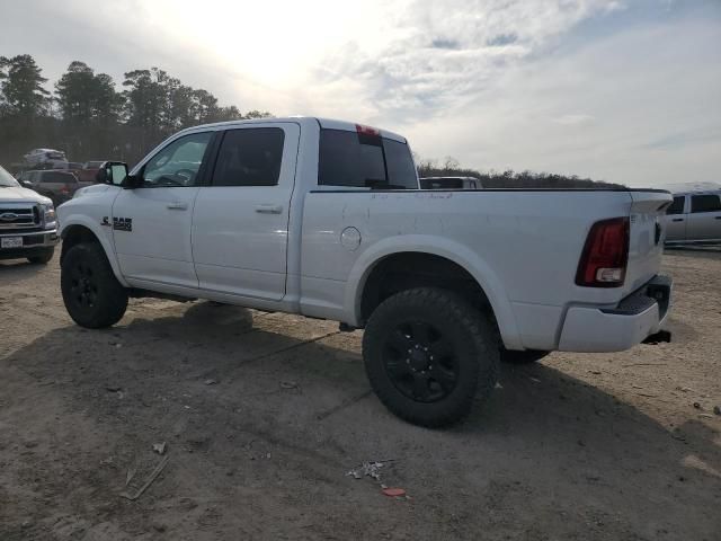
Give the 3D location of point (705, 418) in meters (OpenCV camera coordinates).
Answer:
(2.38, 1.02, 3.62)

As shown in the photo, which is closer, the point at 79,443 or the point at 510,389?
the point at 79,443

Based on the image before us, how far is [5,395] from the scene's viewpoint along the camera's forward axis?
364cm

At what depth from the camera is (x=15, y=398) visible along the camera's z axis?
141 inches

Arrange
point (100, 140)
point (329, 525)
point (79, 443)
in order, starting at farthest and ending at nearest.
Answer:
point (100, 140) → point (79, 443) → point (329, 525)

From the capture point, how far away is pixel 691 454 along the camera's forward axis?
10.2 ft

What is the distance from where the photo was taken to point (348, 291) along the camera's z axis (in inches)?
140

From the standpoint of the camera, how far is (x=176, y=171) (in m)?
4.66

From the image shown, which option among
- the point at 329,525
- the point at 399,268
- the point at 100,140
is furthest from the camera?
the point at 100,140

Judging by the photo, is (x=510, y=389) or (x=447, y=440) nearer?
(x=447, y=440)

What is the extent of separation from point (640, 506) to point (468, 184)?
11.4 metres

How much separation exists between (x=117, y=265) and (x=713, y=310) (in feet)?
24.0

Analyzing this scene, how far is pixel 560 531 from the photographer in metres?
2.38

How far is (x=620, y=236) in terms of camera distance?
2.69m

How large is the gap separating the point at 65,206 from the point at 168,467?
3.73 metres

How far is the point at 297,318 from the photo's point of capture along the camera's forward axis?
6047mm

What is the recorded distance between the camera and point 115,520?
236 centimetres

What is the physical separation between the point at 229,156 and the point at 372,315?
192 cm

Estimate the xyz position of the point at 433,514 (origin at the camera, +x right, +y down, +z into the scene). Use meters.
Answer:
(0.34, 1.15, 2.48)

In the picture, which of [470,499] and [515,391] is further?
[515,391]

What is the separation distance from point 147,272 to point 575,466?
3.81 meters

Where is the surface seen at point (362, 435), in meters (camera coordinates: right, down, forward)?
(0.01, 1.02, 3.24)

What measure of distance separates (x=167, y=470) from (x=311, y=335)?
8.79 feet
